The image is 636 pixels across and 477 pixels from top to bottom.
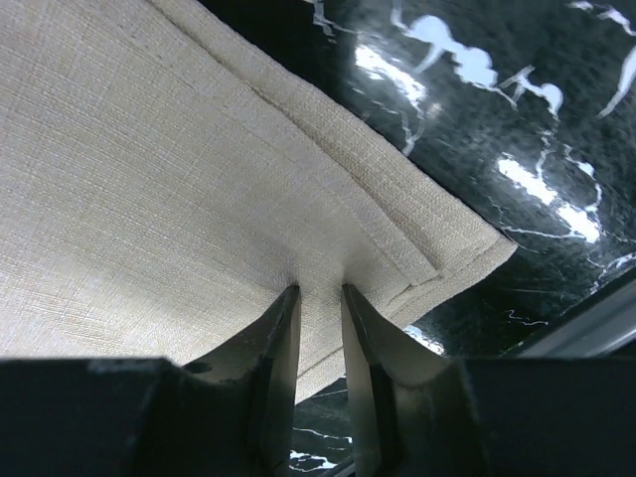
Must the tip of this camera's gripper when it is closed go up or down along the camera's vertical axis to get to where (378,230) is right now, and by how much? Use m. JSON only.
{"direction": "up", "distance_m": 0.024}

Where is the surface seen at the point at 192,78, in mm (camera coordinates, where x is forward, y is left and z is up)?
(98, 33, 42)

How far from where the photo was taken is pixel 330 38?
3.80 inches

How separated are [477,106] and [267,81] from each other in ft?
0.20

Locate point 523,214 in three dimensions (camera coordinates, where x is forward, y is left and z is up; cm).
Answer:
(13.8, -7.2, 1.0)

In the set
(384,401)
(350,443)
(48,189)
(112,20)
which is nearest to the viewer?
(384,401)

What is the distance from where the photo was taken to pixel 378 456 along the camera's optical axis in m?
0.07

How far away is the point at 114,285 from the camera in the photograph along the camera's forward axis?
13.8cm

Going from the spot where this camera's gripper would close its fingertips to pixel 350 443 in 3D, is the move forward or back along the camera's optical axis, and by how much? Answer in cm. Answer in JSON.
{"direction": "forward", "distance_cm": 9.0}

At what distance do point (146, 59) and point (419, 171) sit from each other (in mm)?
82

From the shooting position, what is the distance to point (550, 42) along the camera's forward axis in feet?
0.34

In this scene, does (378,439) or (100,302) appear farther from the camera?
(100,302)

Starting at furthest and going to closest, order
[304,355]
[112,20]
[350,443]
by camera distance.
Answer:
1. [350,443]
2. [304,355]
3. [112,20]

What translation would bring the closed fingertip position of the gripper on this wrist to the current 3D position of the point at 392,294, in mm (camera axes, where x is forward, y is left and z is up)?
(7, -30, -1)

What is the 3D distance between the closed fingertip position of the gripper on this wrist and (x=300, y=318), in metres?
0.01

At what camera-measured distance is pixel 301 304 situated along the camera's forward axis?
154mm

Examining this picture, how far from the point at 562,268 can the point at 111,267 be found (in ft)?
0.57

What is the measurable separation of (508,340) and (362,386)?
124 millimetres

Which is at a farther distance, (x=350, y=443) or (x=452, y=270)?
(x=350, y=443)

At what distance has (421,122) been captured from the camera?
0.371ft

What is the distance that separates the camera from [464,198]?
0.13 metres

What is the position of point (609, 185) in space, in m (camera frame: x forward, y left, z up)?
(0.134, -0.100, 0.020)

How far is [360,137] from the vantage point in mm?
114

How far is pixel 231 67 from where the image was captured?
9.8 centimetres

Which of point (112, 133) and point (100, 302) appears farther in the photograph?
point (100, 302)

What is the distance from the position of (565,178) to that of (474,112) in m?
0.04
